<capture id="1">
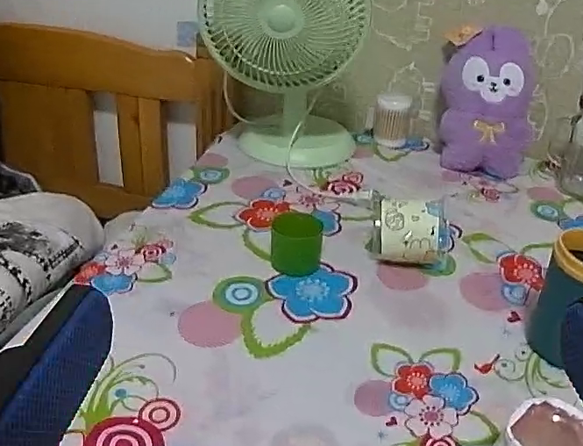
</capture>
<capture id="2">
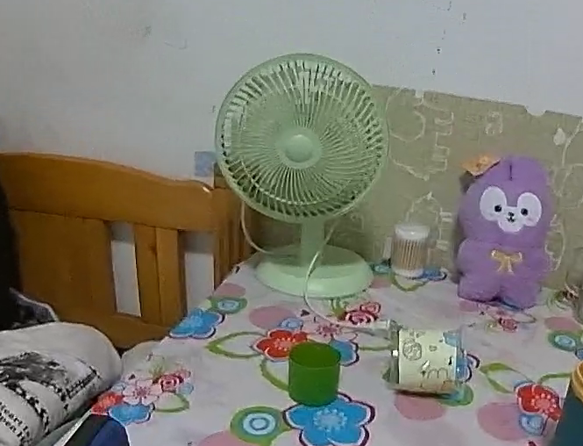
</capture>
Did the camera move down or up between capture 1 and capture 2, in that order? Up
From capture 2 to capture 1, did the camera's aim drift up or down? Down
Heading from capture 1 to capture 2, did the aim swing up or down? Up
